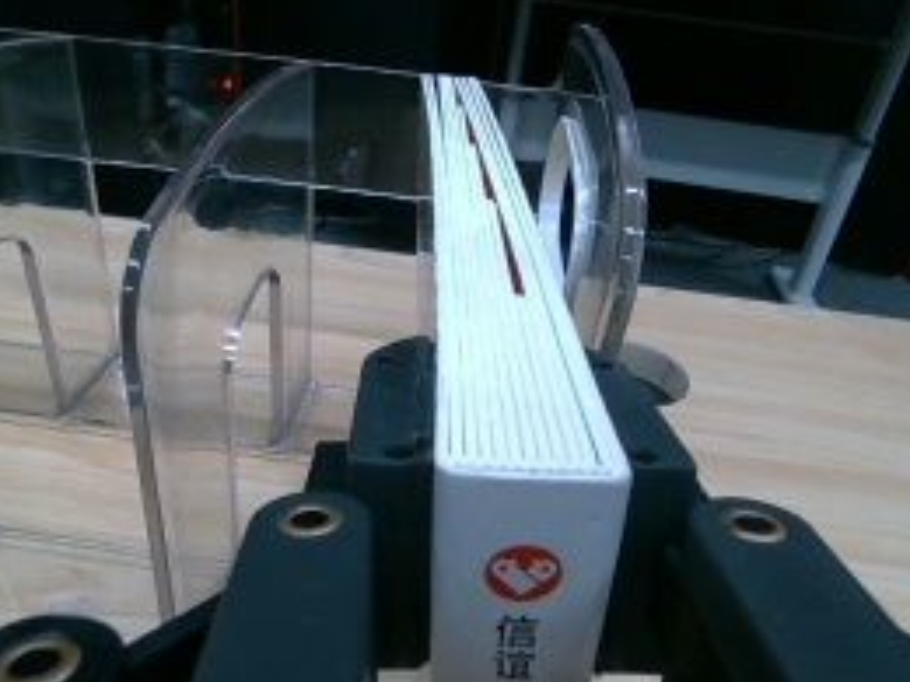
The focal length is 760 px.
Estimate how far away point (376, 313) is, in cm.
35.6
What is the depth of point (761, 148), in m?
1.623
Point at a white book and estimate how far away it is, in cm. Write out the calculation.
Pixel: (509, 382)
Opposite edges: (432, 437), (614, 436)
Size in the image = sqrt((614 - 432)^2 + (437 - 436)^2) = 182 px
Actual size ≈ 1.8 cm
Depth = focal length * actual size / size in the image = 760 * 1.8 / 182 = 7.5 cm
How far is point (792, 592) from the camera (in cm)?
6.4
